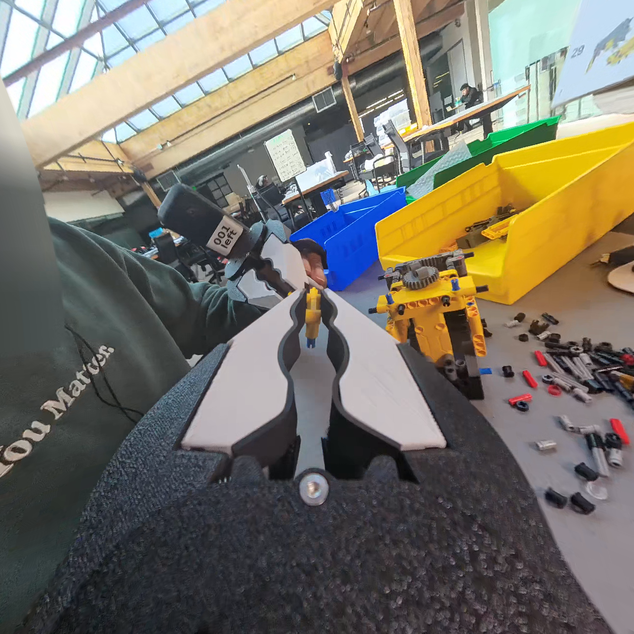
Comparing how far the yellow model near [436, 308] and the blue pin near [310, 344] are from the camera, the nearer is the blue pin.
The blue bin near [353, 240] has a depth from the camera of 50.4 cm.
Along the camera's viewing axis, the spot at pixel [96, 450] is 22.2 cm out.
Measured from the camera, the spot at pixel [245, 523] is 4.7 cm away.
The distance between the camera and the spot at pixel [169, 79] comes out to 395.9 cm.
